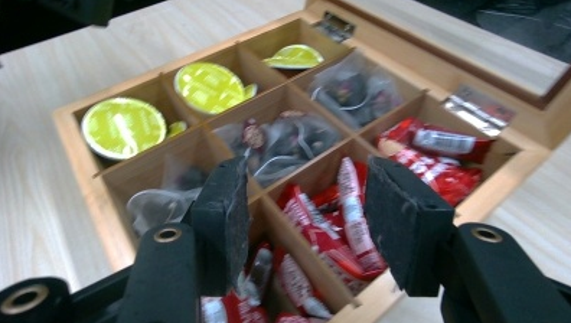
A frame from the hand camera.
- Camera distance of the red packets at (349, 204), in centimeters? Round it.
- 17 centimeters from the camera.
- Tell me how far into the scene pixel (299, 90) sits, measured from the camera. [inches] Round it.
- 9 inches or so.
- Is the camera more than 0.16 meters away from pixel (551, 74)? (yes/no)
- yes
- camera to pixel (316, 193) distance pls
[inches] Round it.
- Depth: 8 inches.
